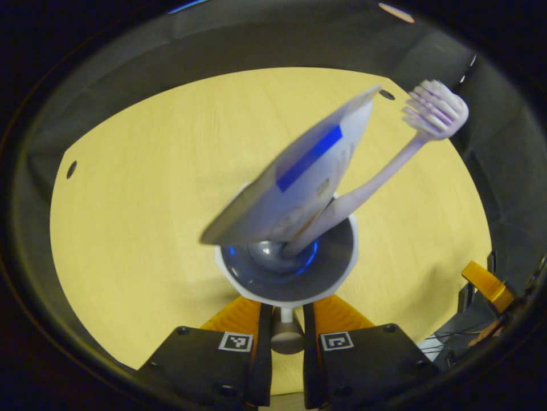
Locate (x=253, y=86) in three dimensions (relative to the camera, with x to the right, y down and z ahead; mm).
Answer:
(-51, -304, 323)

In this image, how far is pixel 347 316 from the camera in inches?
2.87

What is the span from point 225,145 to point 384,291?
1.165ft

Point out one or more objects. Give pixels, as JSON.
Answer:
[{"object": "white cup", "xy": [346, 268]}, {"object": "pale pink toothbrush", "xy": [435, 112]}]

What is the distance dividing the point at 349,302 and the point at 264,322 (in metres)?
0.179

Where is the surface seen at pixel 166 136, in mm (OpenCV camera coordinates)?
(-208, -150, 280)

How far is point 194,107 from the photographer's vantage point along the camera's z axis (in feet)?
0.990

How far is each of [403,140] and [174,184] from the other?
45.8cm

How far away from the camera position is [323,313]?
0.081m

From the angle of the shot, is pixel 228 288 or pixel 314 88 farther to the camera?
pixel 314 88

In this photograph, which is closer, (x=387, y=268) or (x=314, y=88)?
(x=387, y=268)

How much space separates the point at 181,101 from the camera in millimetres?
311

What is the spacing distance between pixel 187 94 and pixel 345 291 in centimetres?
54.3

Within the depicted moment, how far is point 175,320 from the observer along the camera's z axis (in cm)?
18.3

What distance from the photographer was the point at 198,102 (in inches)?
12.09

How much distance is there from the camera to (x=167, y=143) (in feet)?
0.900

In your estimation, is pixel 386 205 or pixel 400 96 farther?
pixel 400 96

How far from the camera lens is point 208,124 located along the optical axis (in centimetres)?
28.5
